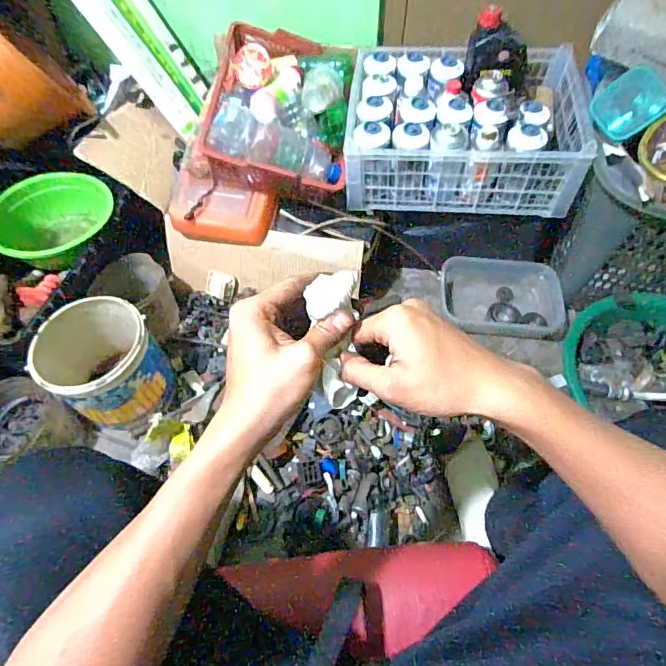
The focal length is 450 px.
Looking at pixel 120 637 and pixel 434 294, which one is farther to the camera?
pixel 434 294

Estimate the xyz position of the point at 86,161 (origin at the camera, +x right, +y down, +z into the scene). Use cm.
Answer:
(-46.6, -32.4, 86.4)

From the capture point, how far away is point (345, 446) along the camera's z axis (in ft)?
2.541

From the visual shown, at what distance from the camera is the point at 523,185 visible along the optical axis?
80.0 centimetres

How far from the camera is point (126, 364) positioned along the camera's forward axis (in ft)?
2.410

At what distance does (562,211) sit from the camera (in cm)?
84.2

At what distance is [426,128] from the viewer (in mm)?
764

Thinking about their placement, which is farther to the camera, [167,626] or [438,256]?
[438,256]

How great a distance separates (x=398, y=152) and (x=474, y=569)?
64.7cm

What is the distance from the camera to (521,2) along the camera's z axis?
2.790ft

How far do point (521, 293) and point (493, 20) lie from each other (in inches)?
19.94

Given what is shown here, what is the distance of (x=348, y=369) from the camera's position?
1.037 feet

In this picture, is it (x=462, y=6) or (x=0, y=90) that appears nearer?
(x=0, y=90)

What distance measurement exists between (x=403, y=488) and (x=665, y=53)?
0.791m

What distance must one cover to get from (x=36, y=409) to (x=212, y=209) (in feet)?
1.580

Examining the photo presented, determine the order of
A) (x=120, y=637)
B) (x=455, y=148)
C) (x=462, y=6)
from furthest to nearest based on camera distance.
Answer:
(x=462, y=6)
(x=455, y=148)
(x=120, y=637)

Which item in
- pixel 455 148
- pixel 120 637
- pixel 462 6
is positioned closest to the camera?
pixel 120 637

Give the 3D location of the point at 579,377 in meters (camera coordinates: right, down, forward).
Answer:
(0.434, 0.078, 0.782)

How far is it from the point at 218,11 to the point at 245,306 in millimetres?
932

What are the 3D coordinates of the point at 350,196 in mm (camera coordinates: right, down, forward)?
(36, -261, 866)

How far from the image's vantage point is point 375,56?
0.875m

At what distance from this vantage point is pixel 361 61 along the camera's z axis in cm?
87.9

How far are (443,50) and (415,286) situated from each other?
0.471 m
